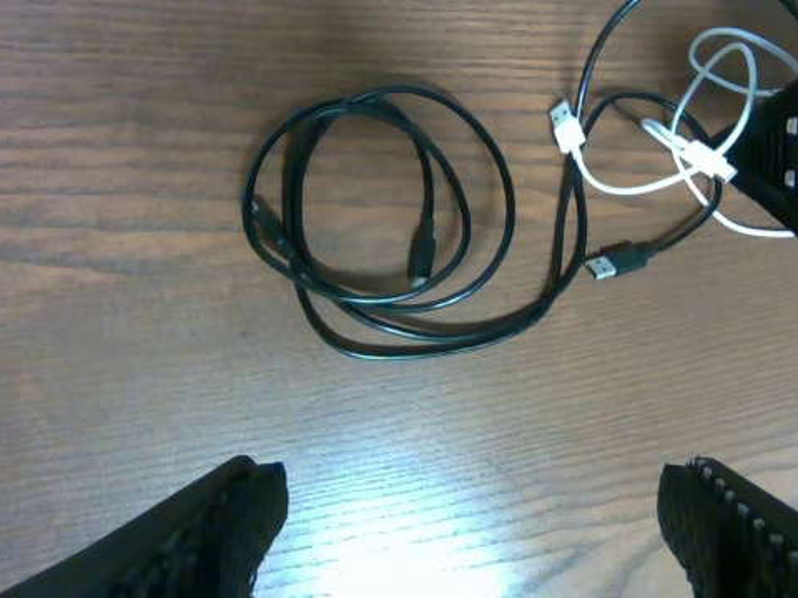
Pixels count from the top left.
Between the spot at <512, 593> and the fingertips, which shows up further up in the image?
The fingertips
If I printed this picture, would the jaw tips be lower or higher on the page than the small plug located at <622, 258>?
Lower
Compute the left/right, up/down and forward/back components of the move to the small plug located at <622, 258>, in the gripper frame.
3.2 in right; 1.6 in down; 8.3 in forward
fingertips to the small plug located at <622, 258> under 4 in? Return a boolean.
False
